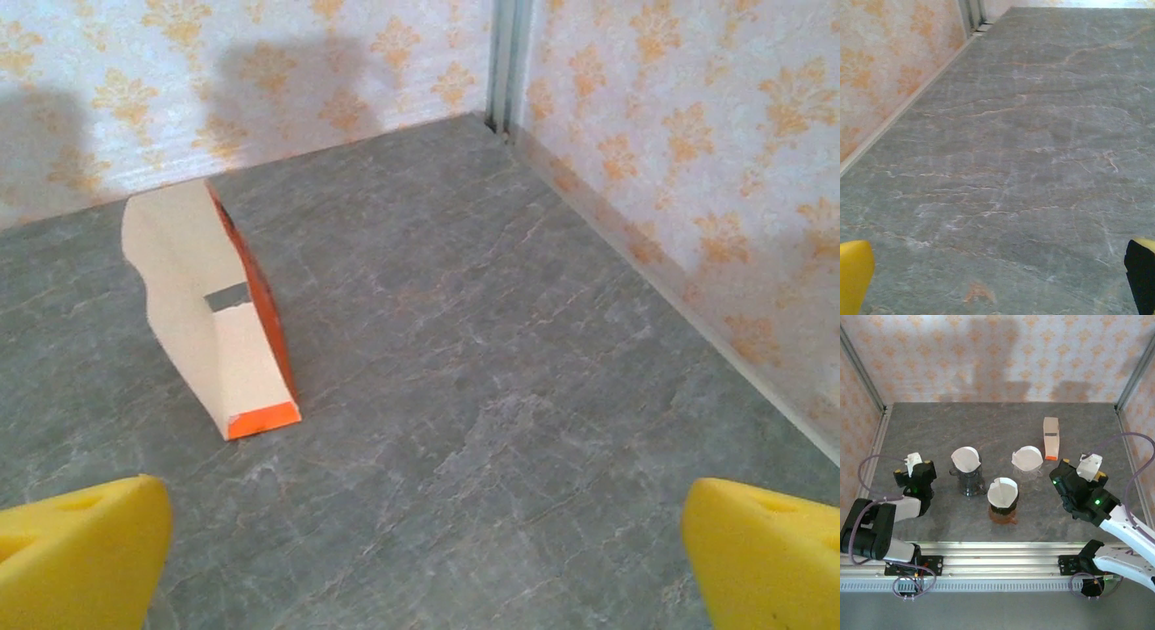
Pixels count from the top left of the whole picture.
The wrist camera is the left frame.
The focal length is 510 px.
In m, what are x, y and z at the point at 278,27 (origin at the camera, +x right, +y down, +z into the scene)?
(-0.148, -0.286, 0.513)

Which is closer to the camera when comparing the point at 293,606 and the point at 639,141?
the point at 293,606

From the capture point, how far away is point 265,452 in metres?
0.35

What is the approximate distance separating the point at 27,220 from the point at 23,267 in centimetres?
8.0

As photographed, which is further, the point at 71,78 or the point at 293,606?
the point at 71,78

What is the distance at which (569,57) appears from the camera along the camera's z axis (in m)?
0.54

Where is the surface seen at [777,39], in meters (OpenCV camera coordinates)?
(0.239, -0.184, 0.345)

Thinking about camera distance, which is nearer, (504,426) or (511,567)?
(511,567)

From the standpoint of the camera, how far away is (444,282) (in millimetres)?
461

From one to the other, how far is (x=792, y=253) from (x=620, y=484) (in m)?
0.22

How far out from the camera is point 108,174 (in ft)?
1.76

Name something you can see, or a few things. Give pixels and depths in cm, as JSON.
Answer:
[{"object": "cream-and-orange cardboard box", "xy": [210, 316], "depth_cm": 42.4}]

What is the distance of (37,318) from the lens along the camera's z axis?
440 millimetres

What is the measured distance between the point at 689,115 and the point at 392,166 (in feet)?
1.00

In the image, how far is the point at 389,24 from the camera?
0.56 metres

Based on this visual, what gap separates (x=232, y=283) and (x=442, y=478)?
23.0 centimetres

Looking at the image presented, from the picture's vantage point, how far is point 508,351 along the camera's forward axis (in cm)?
40.9

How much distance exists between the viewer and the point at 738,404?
0.37 metres
